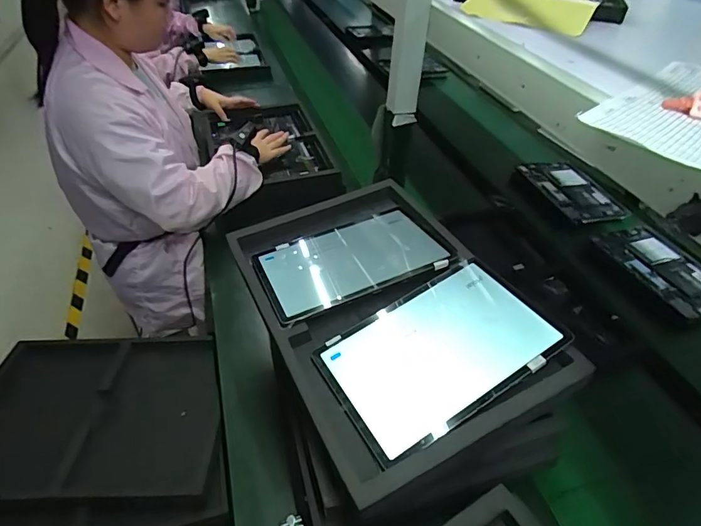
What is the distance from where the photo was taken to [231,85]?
1.681 meters

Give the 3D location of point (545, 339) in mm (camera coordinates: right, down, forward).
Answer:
(218, 85, 498)

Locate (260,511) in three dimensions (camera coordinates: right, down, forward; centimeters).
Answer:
(-11.7, 32.2, 57.9)

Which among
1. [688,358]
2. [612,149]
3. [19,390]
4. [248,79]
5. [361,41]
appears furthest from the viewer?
[361,41]

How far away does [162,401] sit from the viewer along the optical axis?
2.596 feet

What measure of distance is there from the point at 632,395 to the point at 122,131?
0.992 metres

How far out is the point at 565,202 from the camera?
44.93 inches

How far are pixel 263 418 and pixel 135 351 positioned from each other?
35.1 cm

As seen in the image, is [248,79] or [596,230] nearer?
[596,230]

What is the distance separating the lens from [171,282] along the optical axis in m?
1.126

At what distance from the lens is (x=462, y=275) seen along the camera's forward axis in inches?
22.92

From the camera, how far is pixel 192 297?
3.787 ft

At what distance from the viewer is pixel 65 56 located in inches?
34.98

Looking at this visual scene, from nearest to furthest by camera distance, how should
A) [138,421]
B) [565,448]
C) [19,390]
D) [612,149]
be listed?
1. [612,149]
2. [565,448]
3. [138,421]
4. [19,390]

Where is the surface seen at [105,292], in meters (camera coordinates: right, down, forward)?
(-1.058, 0.128, 1.926)

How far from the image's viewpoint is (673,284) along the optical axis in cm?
92.6

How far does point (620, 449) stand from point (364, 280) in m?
0.466

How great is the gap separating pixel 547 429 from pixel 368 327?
0.767ft

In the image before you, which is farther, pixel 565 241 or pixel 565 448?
pixel 565 241

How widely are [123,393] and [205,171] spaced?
466 mm

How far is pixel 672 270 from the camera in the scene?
0.962 m

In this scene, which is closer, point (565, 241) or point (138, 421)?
point (138, 421)

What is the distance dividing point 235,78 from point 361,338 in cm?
151.3
